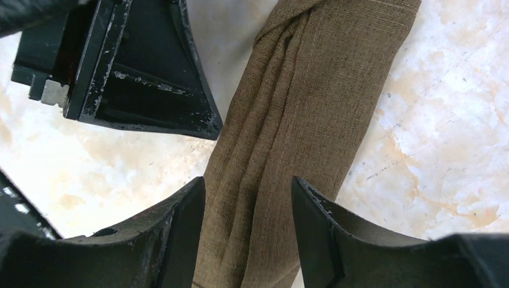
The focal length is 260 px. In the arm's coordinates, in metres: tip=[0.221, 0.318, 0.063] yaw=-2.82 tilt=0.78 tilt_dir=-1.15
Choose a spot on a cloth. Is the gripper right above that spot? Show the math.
Cloth: pixel (329, 41)
Where the gripper would land: (251, 174)
Offset right in the picture ≈ 0.049 m
Offset up in the picture ≈ 0.085 m
Picture right, in the arm's axes = (cos(yaw), sin(yaw)) = (cos(-2.82), sin(-2.82)) = (-0.949, -0.316)
Picture up, in the arm's axes = (-sin(yaw), cos(yaw)) = (0.316, -0.949)
Move = offset right * picture right + offset up * picture up = 0.049 * (-0.949, -0.316) + 0.085 * (0.316, -0.949) = (-0.020, -0.096) m
Goal = tip + move = (0.221, 0.318) + (-0.020, -0.096) = (0.201, 0.222) m
Length of the move = sqrt((-0.020)^2 + (-0.096)^2) = 0.098 m
Lined up (within 0.02 m)? 0.098 >= 0.02, so no
